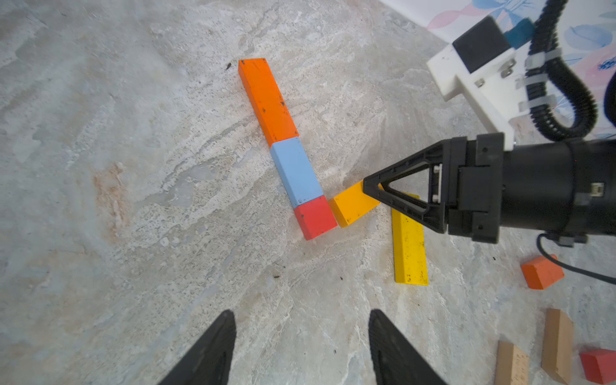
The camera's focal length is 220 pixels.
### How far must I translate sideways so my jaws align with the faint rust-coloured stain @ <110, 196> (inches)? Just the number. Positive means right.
-5.6

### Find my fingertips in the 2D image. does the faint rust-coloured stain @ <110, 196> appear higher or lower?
higher

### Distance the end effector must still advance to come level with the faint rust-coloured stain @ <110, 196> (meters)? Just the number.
0.080

